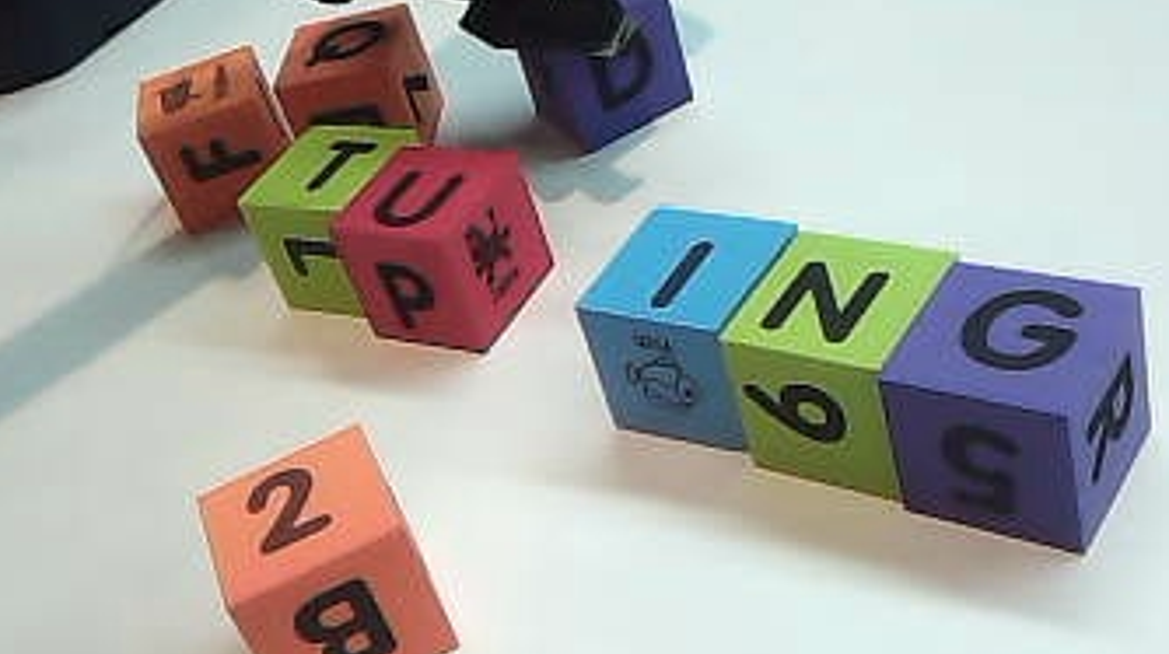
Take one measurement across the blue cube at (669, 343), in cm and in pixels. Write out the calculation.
Physical size ~ 6.7 cm
Endpoints: (648, 430), (700, 216)
Apparent size = sqrt((700 - 648)**2 + (430 - 216)**2) = 220 px
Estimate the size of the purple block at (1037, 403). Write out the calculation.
Physical size ~ 7.3 cm
Endpoints: (887, 369), (1147, 429)
Apparent size = sqrt((1147 - 887)**2 + (429 - 369)**2) = 267 px
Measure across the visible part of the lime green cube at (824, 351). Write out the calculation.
Physical size ~ 6.8 cm
Endpoints: (795, 475), (852, 240)
Apparent size = sqrt((852 - 795)**2 + (475 - 240)**2) = 242 px
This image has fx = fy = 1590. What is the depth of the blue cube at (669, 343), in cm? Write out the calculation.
Depth = focal length * physical size / apparent size = 1590 * 6.7 / 220 = 48.4 cm
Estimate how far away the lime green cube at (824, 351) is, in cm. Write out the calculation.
Depth = focal length * physical size / apparent size = 1590 * 6.8 / 242 = 44.7 cm
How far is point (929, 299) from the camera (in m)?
0.423
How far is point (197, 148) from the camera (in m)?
0.646
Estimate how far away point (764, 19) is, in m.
0.669
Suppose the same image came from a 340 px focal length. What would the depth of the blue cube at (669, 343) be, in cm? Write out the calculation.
Depth = focal length * physical size / apparent size = 340 * 6.7 / 220 = 10.4 cm
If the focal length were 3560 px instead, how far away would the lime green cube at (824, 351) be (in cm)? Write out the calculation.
Depth = focal length * physical size / apparent size = 3560 * 6.8 / 242 = 100.0 cm
